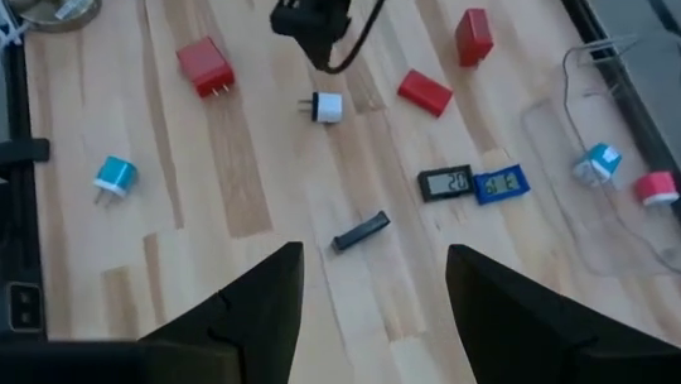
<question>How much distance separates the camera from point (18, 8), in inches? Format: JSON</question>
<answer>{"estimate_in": 18.9}</answer>
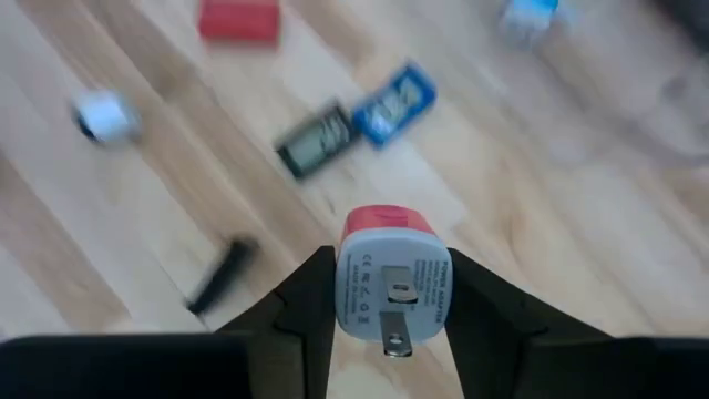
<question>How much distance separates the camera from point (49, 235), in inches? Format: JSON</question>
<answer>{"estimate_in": 11.8}</answer>
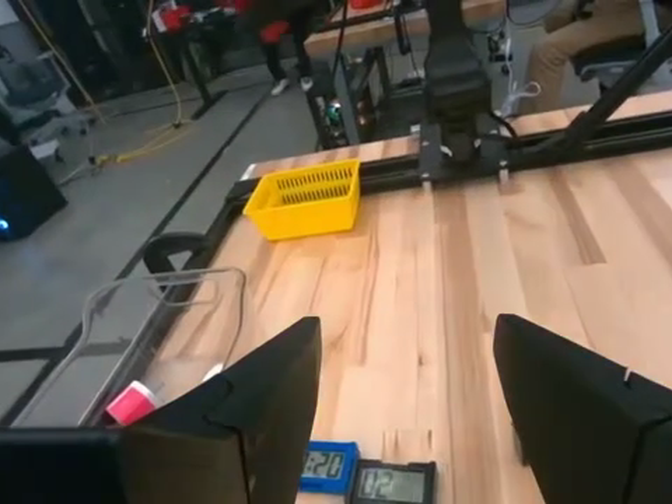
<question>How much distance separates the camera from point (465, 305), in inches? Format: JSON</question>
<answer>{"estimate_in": 17.7}</answer>
